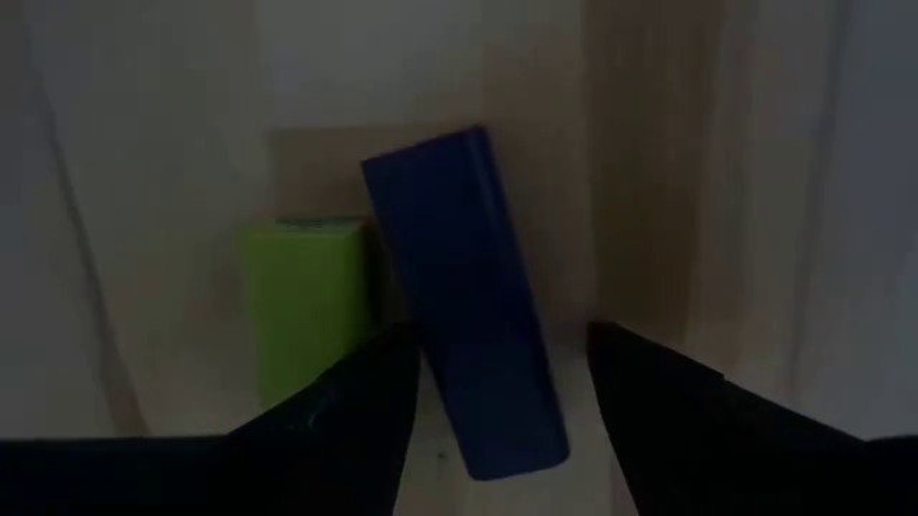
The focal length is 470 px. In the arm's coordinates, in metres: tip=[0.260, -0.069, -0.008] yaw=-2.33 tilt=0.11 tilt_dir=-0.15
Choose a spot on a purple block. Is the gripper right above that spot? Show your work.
Purple block: pixel (462, 293)
Where the gripper would land: (508, 339)
Gap right in the image ≈ -0.010 m
Gap up in the image ≈ 0.014 m
Image right, in the arm's axes = (cos(yaw), sin(yaw)) = (cos(-2.33), sin(-2.33)) = (-0.688, -0.725)
Image up, in the arm's axes = (-sin(yaw), cos(yaw)) = (0.725, -0.688)
Move = gap right × image right + gap up × image up = -0.010 × (-0.688, -0.725) + 0.014 × (0.725, -0.688) = (0.017, -0.002) m
Target = tip + move = (0.260, -0.069) + (0.017, -0.002) = (0.277, -0.071) m
Distance to move = √(0.017² + (-0.002)²) = 0.017 m
Lined up (within 0.02 m)? 0.017 < 0.02, so yes
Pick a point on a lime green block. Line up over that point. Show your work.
Lime green block: pixel (300, 310)
Where the gripper would land: (508, 339)
Gap right in the image ≈ -0.043 m
Gap up in the image ≈ 0.012 m
Image right, in the arm's axes = (cos(yaw), sin(yaw)) = (cos(-2.33), sin(-2.33)) = (-0.688, -0.725)
Image up, in the arm's axes = (-sin(yaw), cos(yaw)) = (0.725, -0.688)
Move = gap right × image right + gap up × image up = -0.043 × (-0.688, -0.725) + 0.012 × (0.725, -0.688) = (0.038, 0.023) m
Target = tip + move = (0.260, -0.069) + (0.038, 0.023) = (0.298, -0.046) m
Distance to move = √(0.038² + 0.023²) = 0.044 m
Lined up before the move (within 0.02 m)? 0.044 ≥ 0.02, so no
